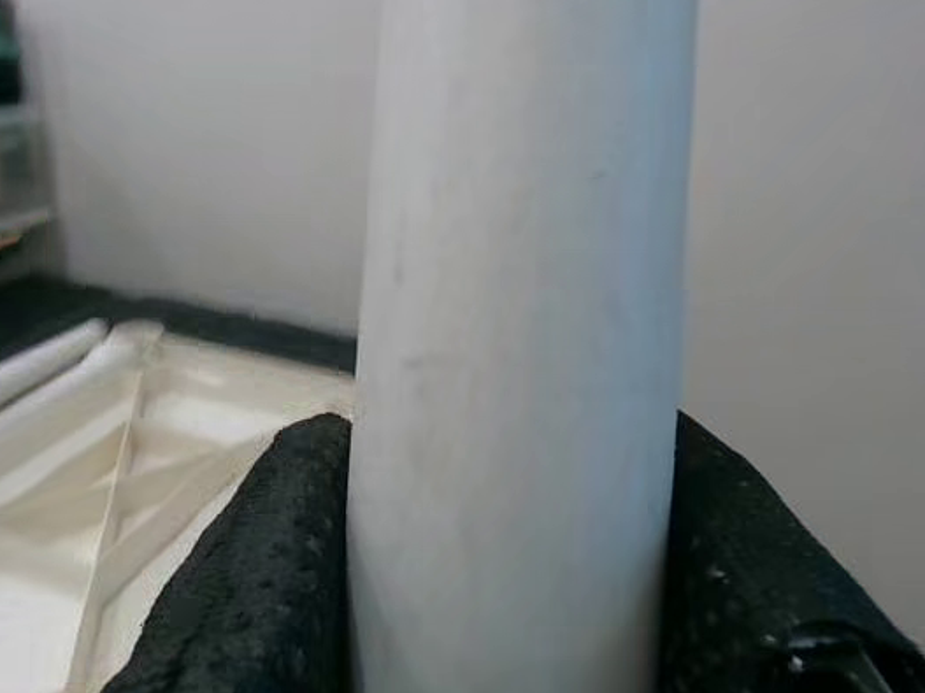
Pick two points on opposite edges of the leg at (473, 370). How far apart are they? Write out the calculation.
Actual span: about 3.2 cm
Edge pixels: (357, 365), (680, 380)
Span in the image = sqrt((680 - 357)^2 + (380 - 365)^2) = 323 px
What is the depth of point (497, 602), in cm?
6.3
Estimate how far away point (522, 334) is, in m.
0.061
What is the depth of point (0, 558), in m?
0.449
